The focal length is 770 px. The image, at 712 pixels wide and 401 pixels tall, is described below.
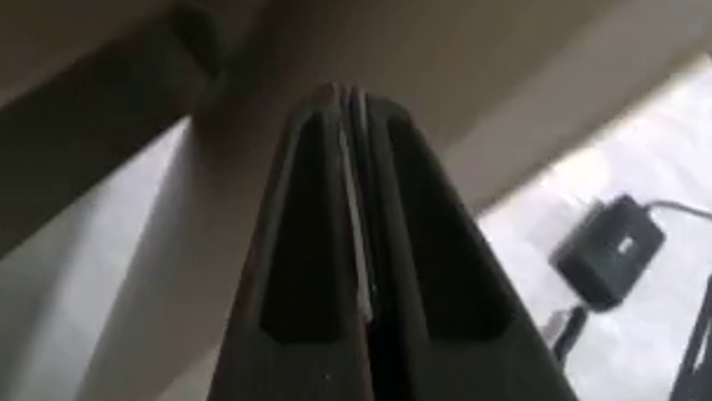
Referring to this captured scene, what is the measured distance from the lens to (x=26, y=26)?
15.15 inches

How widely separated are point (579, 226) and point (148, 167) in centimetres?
66.9

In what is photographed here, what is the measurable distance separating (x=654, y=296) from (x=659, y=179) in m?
0.23

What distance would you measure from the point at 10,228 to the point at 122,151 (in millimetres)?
126

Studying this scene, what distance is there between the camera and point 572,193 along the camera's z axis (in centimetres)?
120.8

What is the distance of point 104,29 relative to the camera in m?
0.41

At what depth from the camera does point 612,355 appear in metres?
1.10

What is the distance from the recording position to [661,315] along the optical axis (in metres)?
1.19

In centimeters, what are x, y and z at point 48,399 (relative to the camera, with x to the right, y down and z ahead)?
(-27.7, 17.8, 67.5)

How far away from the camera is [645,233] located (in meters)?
1.20

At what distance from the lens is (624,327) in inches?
44.94

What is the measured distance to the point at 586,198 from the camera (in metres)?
1.22

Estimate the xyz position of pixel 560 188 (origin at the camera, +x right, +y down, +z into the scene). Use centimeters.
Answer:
(31.0, -2.1, 120.5)

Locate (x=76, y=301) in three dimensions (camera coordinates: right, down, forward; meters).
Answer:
(-0.268, 0.095, 0.715)

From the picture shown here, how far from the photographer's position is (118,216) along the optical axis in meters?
0.77
